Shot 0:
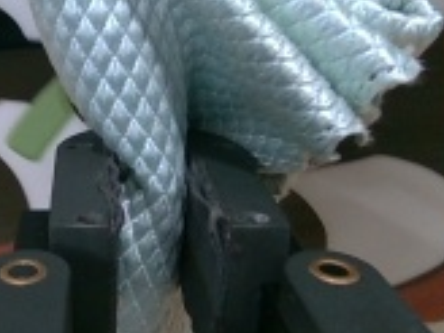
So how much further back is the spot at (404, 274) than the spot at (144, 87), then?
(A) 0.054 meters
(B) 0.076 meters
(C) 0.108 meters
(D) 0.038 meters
A
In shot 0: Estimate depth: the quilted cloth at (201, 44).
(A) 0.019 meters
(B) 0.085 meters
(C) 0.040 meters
B
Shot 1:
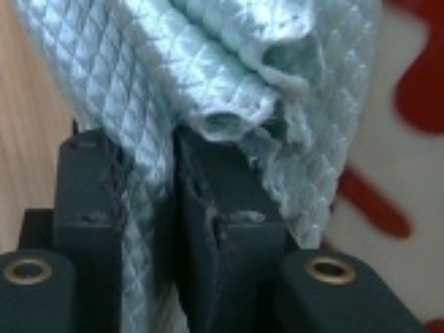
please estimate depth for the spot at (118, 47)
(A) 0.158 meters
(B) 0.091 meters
B
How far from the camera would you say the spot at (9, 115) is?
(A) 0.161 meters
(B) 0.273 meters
A
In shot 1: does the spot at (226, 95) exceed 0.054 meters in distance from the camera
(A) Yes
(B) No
A
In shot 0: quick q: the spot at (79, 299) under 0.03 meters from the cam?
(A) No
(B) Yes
A
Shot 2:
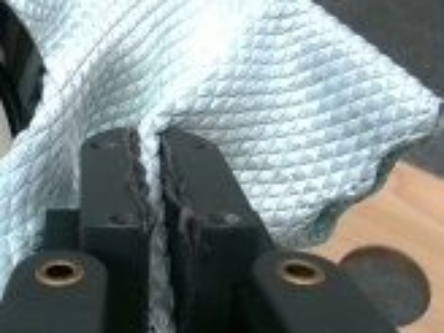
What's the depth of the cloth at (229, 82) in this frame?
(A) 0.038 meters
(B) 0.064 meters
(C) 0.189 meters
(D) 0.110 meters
D
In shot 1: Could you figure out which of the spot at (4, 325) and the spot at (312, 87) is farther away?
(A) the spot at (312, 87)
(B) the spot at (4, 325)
A
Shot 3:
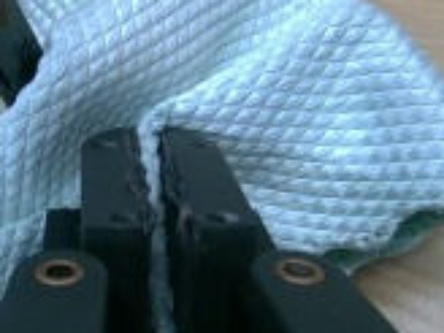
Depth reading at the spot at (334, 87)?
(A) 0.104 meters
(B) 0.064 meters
A
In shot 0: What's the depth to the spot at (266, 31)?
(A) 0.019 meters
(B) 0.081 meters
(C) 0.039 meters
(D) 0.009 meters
B
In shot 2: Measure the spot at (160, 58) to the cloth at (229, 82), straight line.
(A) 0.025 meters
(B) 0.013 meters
B
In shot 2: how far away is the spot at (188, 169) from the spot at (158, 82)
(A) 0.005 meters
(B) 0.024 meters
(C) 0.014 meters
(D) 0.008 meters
B
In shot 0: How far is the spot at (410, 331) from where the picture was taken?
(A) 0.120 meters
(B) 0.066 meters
B
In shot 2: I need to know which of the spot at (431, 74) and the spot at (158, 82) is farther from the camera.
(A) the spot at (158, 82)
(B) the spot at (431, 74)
B
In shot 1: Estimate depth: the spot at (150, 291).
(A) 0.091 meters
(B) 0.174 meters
A
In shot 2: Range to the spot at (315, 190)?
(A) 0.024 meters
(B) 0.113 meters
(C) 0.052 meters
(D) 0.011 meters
B
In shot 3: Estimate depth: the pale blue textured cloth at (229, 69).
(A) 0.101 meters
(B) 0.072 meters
A
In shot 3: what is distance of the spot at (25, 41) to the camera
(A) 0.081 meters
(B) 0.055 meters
A
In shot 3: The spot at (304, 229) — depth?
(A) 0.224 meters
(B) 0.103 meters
B
